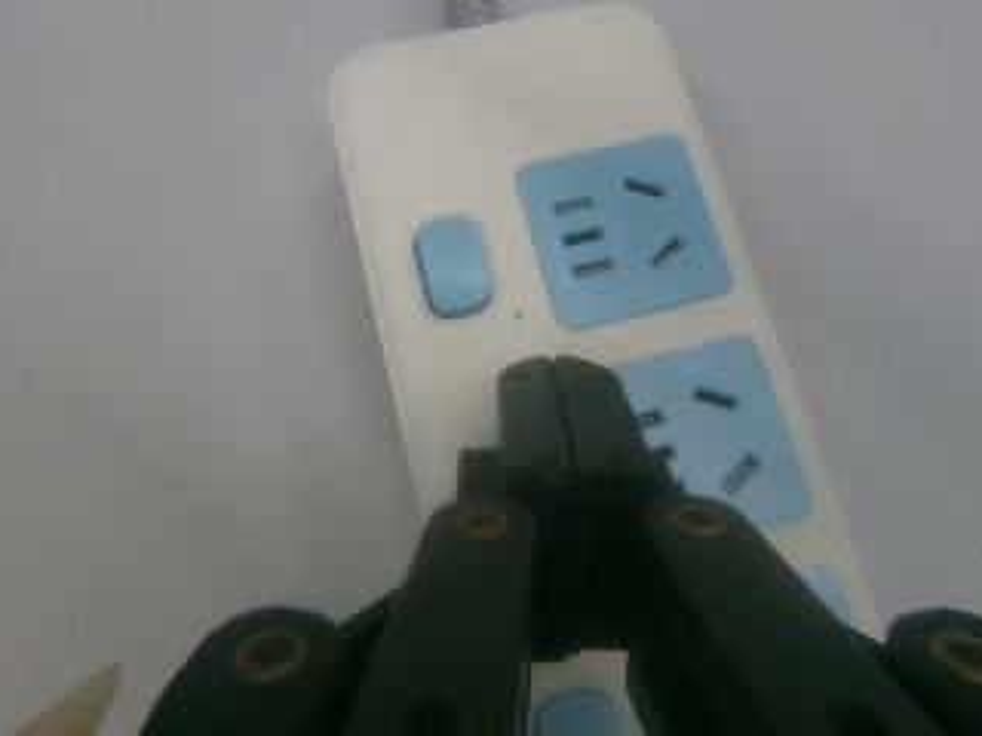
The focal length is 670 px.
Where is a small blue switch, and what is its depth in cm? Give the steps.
Position in the image: (449, 265)
Edge pixels: (442, 218), (466, 313)
Span in the image = √((466 − 442)² + (313 − 218)²) = 98 px
Physical span ≈ 1.8 cm
Distance from the camera = focal length × physical span / span in the image = 670 × 1.8 / 98 = 12.3 cm
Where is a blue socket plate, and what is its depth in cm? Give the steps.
Position in the image: (624, 231)
Edge pixels: (539, 251), (706, 209)
Span in the image = √((706 − 539)² + (251 − 209)²) = 172 px
Physical span ≈ 3.3 cm
Distance from the camera = focal length × physical span / span in the image = 670 × 3.3 / 172 = 12.9 cm
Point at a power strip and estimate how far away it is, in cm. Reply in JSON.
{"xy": [581, 289], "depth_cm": 12.1}
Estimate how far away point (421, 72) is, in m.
0.13
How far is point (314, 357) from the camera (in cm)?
14.7
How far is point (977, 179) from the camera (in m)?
0.16
